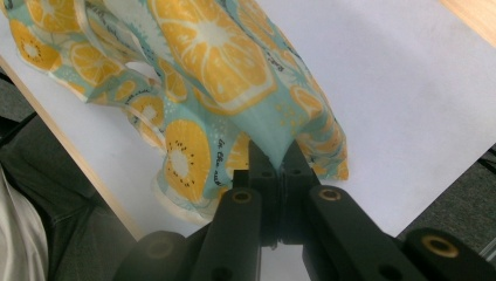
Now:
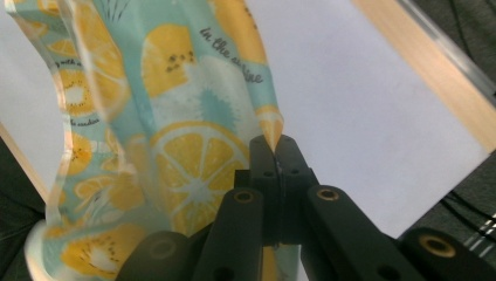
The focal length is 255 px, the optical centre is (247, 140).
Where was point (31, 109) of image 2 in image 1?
[69, 95]
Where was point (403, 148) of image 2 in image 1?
[443, 94]
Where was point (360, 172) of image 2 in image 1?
[398, 124]
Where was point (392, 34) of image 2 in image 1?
out of view
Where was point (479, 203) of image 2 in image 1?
out of view
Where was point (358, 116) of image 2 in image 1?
[390, 66]
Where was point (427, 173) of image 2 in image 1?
[474, 119]
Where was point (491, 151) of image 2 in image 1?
out of view
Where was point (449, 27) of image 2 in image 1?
out of view
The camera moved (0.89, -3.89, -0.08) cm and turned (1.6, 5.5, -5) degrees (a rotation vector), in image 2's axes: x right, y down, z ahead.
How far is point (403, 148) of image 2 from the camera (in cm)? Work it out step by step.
In image 1: (443, 94)
Lens distortion: small
With the camera's turn undone = (443, 94) rotated by (-1.6, -5.5, 5) degrees = (409, 119)
Disparity in y = 119 - 148 = -29 px
Pixels from centre = 119 - 140 = -21 px
Depth = (focal length × move down - pixels from centre × move ahead) / disparity = (255 × (-3.89) - (-21) × (-0.08)) / (-29) = (-991.95 - 1.68) / (-29) = -993.63 / (-29) = 34.3 cm
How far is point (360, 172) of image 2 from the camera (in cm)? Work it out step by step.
In image 1: (398, 124)
Lens distortion: small
With the camera's turn undone = (398, 124) rotated by (-1.6, -5.5, 5) degrees = (367, 143)
Disparity in y = 143 - 172 = -29 px
Pixels from centre = 143 - 140 = 3 px
Depth = (focal length × move down - pixels from centre × move ahead) / disparity = (255 × (-3.89) - 3 × (-0.08)) / (-29) = (-991.95 - (-0.24)) / (-29) = -991.71 / (-29) = 34.2 cm
